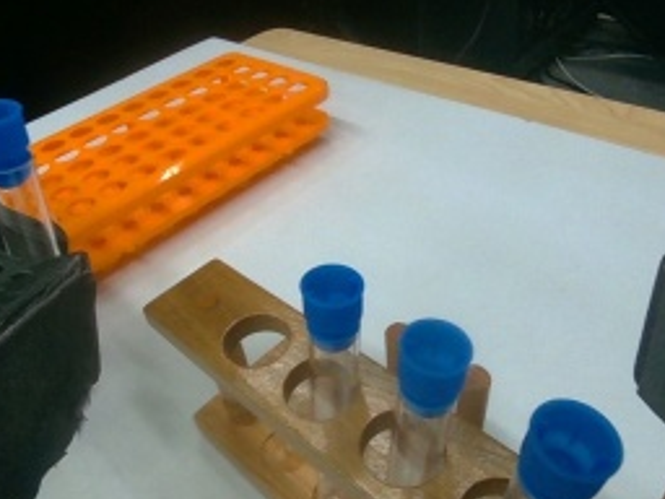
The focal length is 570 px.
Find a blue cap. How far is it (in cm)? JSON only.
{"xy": [570, 456], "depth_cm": 10.6}
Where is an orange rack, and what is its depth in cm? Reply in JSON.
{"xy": [141, 165], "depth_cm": 36.2}
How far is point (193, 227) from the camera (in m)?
0.382
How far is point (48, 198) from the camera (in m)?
0.347
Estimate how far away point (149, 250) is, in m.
0.369
